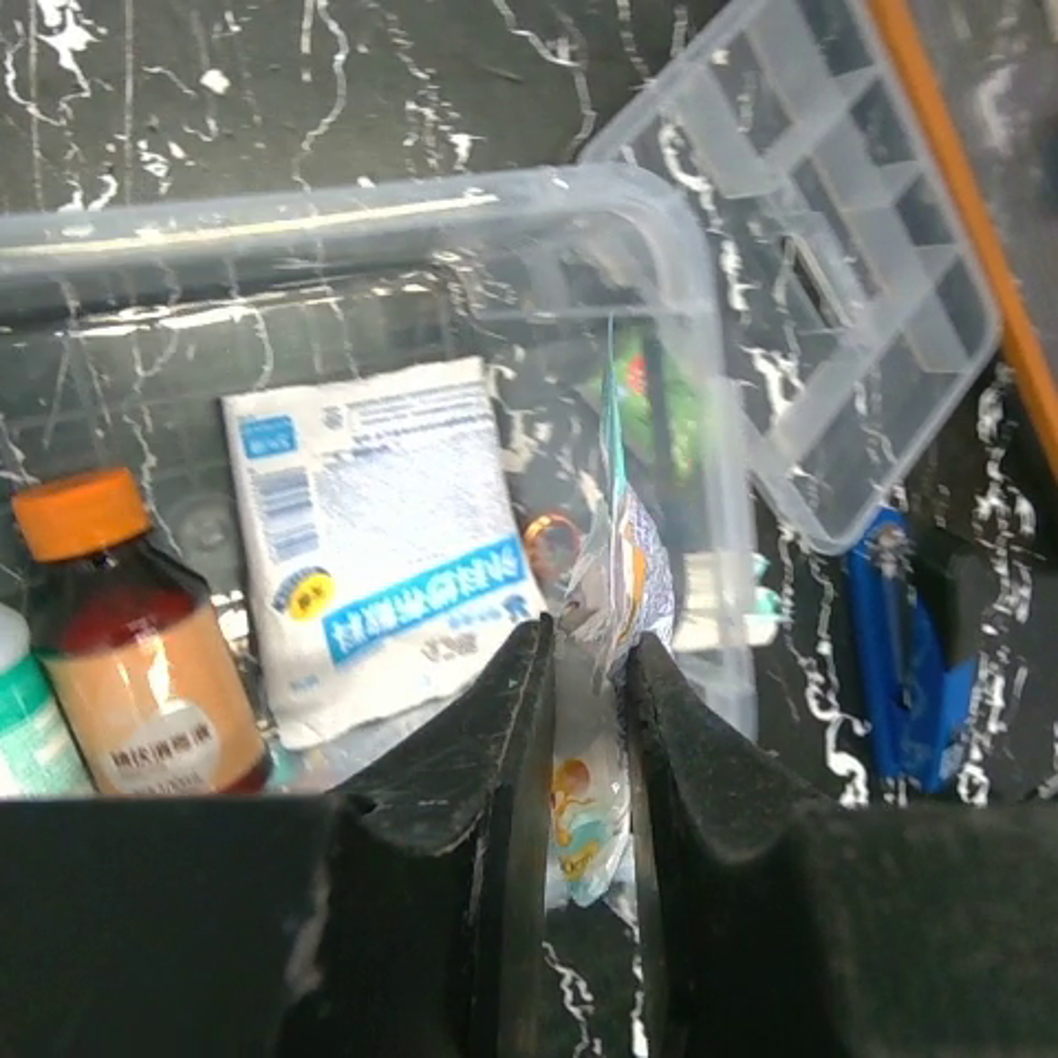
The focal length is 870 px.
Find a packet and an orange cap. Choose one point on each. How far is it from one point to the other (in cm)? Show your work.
Packet: at (389, 567), depth ≈ 28.1 cm
Orange cap: at (76, 516), depth ≈ 21.3 cm
Offset across the image ≈ 6.4 cm
Depth offset = 28.1 - 21.3 = 6.8 cm
Total distance = √(offset across the image² + depth offset²) = √(6.4² + 6.8²) = 9.3 cm
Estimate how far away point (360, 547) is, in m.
0.275
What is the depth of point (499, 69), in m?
0.288
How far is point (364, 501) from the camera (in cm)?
27.3
